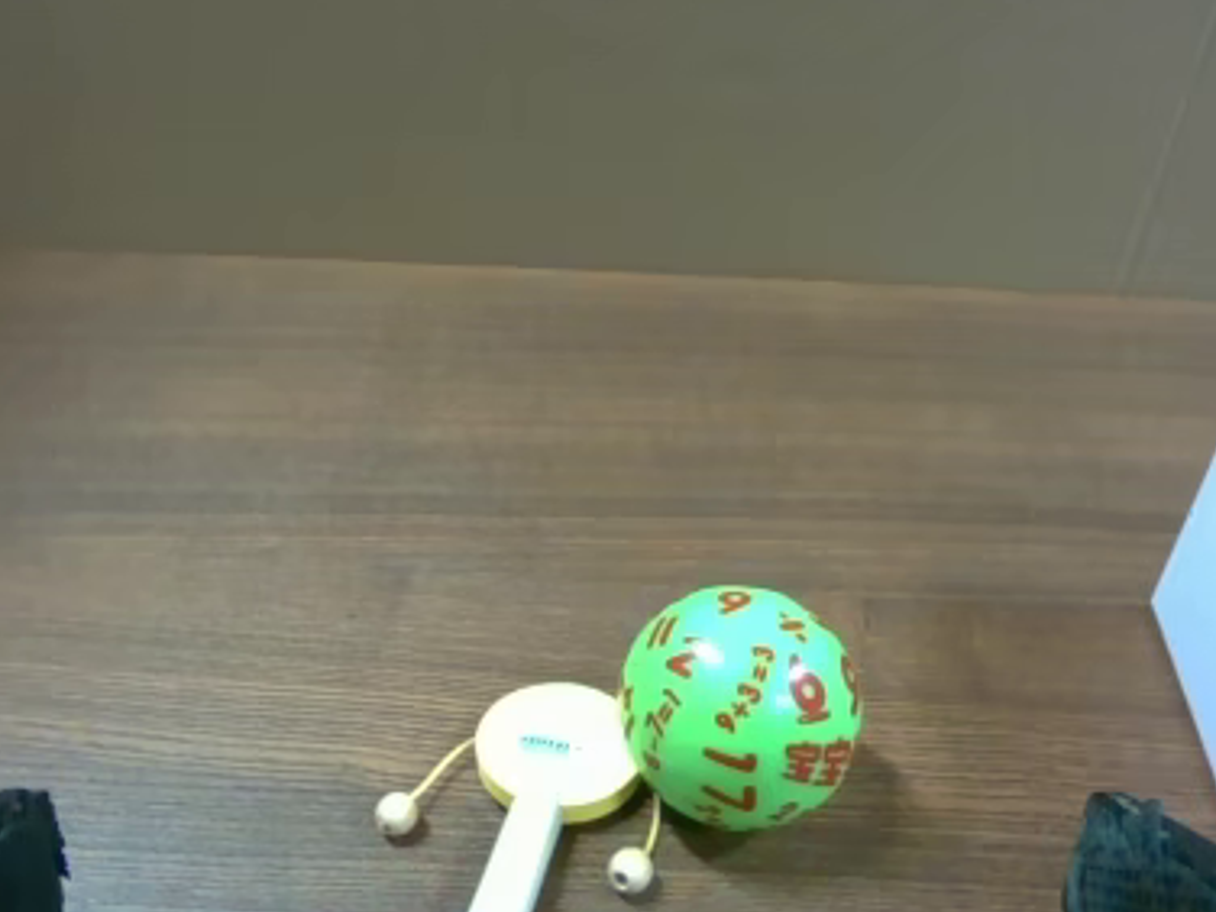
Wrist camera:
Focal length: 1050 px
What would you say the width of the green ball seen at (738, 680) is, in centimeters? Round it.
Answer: 6 cm
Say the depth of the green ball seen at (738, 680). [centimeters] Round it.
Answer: 26 cm
